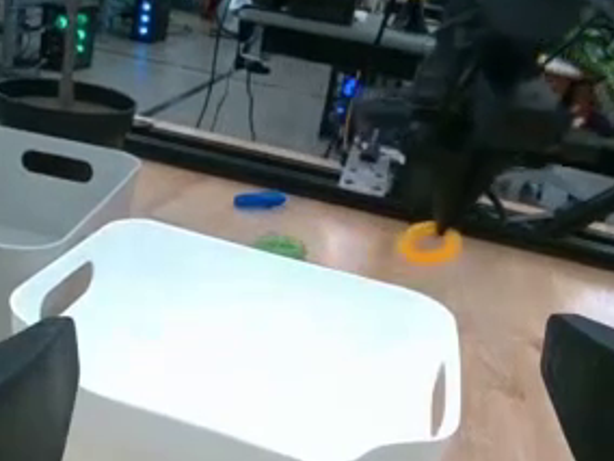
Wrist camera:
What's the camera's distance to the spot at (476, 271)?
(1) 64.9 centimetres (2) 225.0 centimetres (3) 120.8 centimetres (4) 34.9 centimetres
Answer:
1
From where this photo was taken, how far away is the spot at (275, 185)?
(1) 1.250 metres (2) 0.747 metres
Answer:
2
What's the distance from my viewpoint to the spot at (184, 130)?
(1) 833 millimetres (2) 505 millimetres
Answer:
1
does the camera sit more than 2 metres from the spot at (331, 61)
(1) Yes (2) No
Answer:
2
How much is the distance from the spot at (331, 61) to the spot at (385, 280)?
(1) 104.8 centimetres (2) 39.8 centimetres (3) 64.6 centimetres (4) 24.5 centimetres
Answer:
3
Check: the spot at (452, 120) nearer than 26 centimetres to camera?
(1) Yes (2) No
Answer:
2
